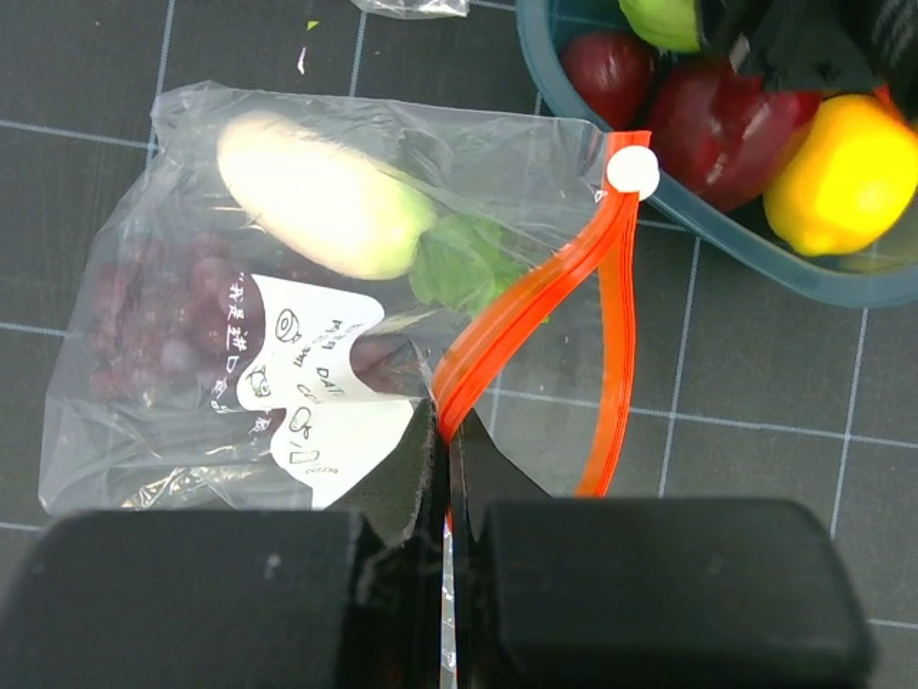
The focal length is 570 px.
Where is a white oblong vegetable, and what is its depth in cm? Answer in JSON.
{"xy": [310, 190], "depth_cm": 28.8}
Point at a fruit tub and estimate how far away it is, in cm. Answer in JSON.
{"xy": [878, 276], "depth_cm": 25.5}
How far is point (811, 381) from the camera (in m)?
0.330
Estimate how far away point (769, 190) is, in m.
0.291
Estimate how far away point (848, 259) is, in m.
0.297
